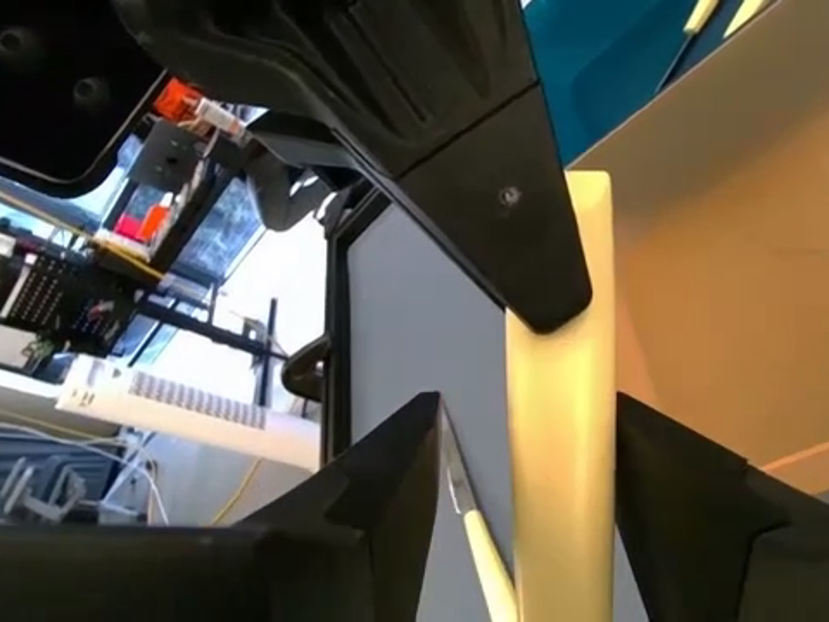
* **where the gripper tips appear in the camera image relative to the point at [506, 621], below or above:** above
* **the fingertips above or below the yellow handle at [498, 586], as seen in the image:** above
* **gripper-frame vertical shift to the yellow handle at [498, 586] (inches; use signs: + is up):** -7.3
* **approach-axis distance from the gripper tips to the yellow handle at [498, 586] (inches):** 5.5
